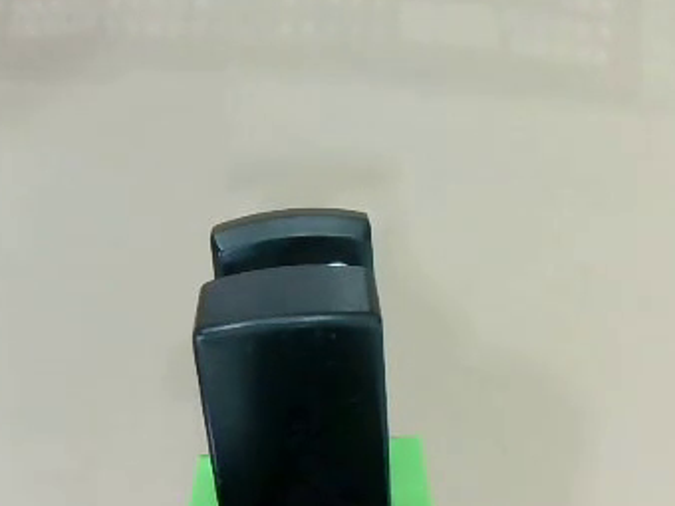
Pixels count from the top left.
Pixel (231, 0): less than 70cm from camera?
Yes
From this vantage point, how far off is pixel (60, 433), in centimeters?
40.2cm
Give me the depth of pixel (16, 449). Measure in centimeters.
40.5cm
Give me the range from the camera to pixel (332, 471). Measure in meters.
0.110m
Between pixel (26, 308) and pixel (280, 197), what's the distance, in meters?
0.164m
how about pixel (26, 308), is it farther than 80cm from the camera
No
